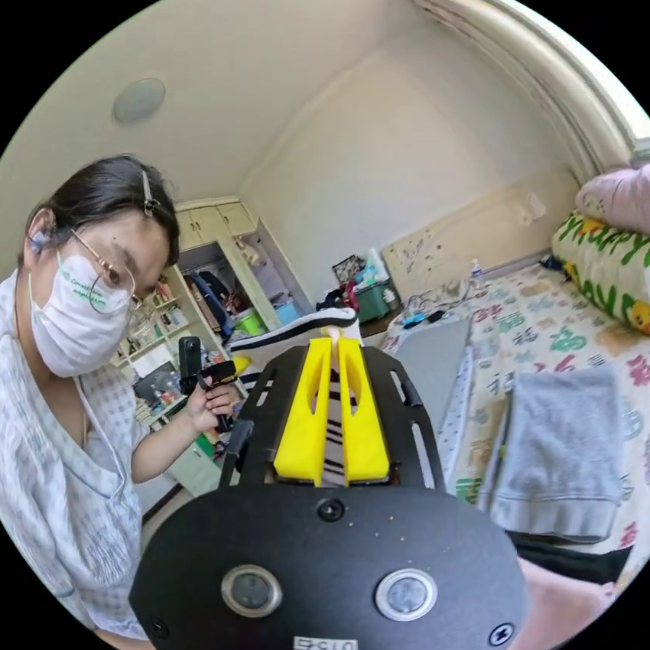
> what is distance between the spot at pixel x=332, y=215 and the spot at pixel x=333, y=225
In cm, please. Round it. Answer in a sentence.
I'd say 13 centimetres.
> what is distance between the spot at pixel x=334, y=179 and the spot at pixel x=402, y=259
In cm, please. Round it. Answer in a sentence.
I'd say 133 centimetres.
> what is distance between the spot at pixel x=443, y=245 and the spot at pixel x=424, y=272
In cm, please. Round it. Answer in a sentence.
I'd say 37 centimetres.
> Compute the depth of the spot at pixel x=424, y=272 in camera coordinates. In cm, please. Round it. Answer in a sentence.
Its depth is about 226 centimetres.
